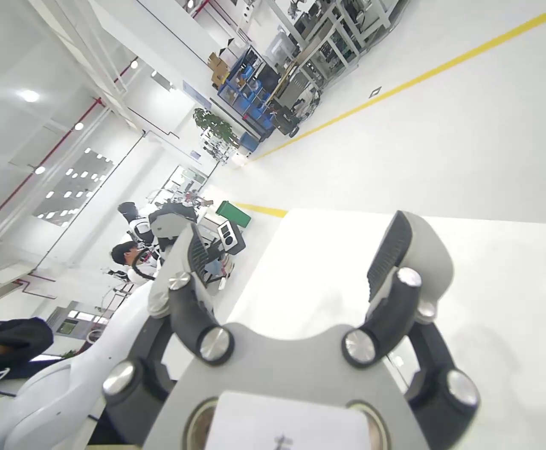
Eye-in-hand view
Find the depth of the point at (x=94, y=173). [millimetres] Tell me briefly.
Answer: The point at (x=94, y=173) sits 5760 mm from the camera.
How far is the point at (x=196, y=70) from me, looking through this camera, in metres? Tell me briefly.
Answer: The z-distance from the camera to the point at (x=196, y=70) is 4.389 m.
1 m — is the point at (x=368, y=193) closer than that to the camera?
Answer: no
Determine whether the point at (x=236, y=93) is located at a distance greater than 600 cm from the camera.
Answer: no
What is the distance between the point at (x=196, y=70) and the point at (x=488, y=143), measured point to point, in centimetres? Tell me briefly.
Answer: The 3D distance between the point at (x=196, y=70) and the point at (x=488, y=143) comes to 547.0 cm.
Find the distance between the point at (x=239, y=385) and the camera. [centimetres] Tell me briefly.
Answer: Measured from the camera, the point at (x=239, y=385) is 4.9 cm away.
